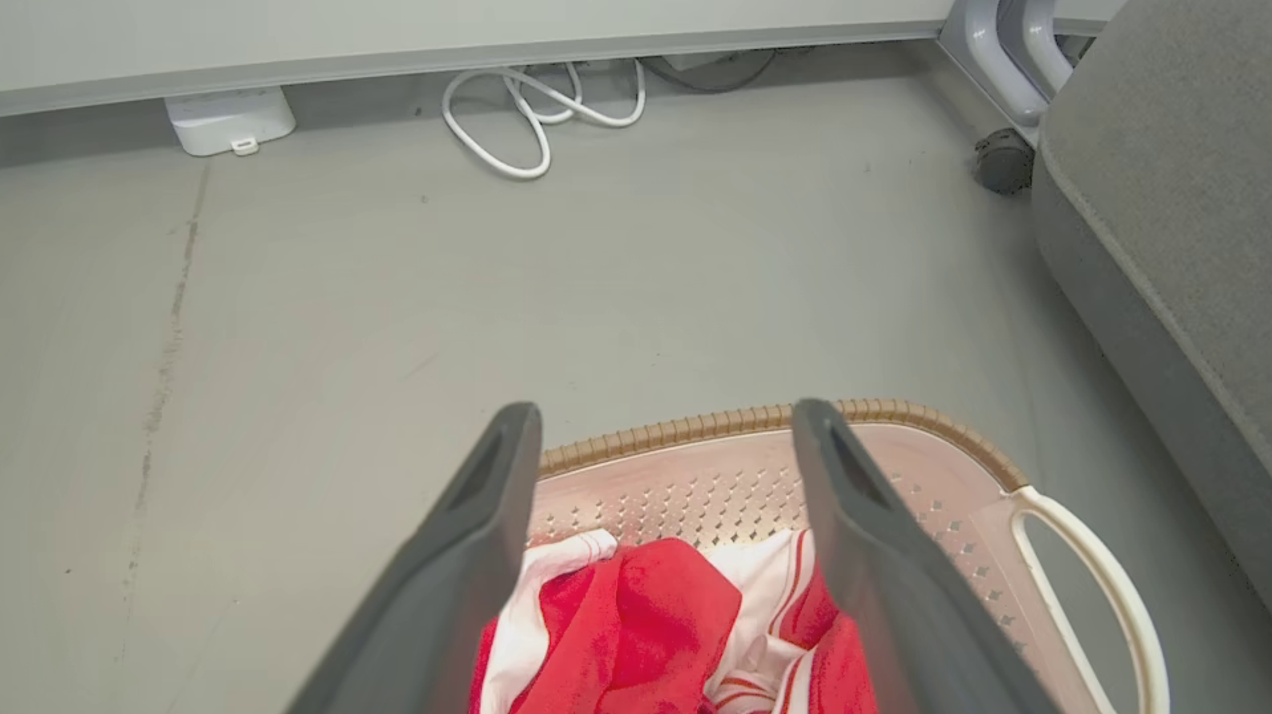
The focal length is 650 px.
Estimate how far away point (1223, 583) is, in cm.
46.3
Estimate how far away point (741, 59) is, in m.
0.720
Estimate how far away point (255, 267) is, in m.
0.502
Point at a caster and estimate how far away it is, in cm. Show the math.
Pixel: (1003, 161)
Edges: (1001, 195), (1006, 128)
Span in pixels = sqrt((1006 - 1001)^2 + (195 - 128)^2) = 67 px
Physical span: about 6.7 cm
Distance from the camera = focal length * physical span / span in pixels = 650 * 6.7 / 67 = 65.0 cm
